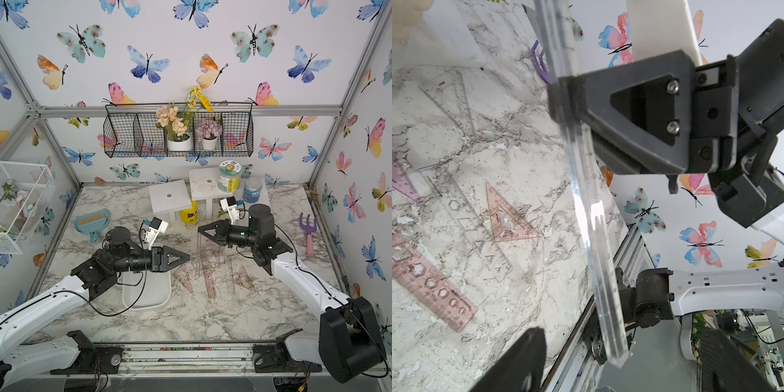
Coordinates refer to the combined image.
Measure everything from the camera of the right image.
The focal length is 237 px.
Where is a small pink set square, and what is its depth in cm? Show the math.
Position in the image: (505, 221)
Opposite edges: (491, 229), (513, 207)
Size in the image = √((513 - 491)² + (229 - 207)²) = 31 px
Actual size ≈ 4.6 cm
Depth = focal length × actual size / size in the image = 237 × 4.6 / 31 = 35.2 cm
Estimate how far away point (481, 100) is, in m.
0.384
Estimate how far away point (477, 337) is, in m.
0.277
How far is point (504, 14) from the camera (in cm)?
50.3
